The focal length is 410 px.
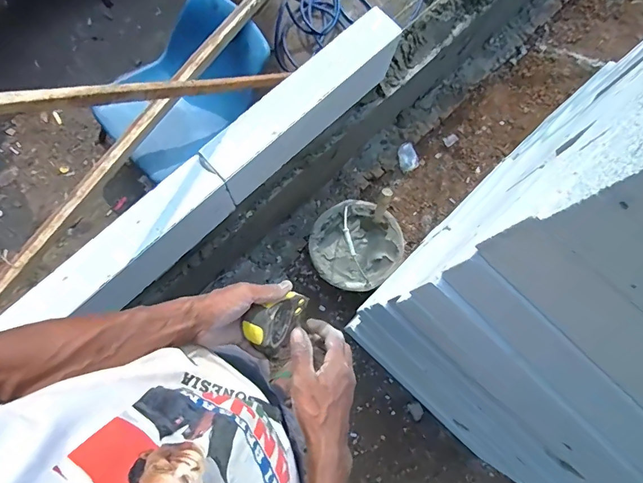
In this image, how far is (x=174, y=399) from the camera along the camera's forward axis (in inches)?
13.22

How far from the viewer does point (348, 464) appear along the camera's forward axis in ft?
1.441

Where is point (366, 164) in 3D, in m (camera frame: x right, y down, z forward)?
(0.167, -0.291, 1.567)

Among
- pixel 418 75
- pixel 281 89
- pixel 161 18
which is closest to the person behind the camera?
pixel 281 89

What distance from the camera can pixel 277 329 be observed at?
567mm

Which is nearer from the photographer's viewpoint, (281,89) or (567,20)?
(281,89)

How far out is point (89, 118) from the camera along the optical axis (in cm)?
160.4

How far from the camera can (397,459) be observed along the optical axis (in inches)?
53.46

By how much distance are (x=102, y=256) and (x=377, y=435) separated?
104.2 cm

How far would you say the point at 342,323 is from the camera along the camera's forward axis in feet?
4.766

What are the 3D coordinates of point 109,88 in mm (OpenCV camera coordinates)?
(-349, -250, 655)

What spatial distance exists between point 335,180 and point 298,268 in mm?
361

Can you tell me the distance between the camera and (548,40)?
1812 mm

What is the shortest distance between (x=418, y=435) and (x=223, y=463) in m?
1.247

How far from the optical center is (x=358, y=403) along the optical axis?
1.386 meters

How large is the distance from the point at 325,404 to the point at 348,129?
3.325 feet

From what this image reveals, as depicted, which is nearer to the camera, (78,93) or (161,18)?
(78,93)

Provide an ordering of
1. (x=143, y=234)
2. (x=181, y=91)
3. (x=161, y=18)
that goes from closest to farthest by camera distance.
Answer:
(x=181, y=91) < (x=143, y=234) < (x=161, y=18)

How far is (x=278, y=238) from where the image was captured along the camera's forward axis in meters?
1.450

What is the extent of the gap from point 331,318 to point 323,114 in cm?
71.8

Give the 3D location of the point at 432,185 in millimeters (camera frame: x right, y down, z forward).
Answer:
(430, -217, 1621)

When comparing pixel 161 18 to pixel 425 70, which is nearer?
pixel 425 70

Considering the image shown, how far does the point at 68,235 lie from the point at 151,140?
0.531m
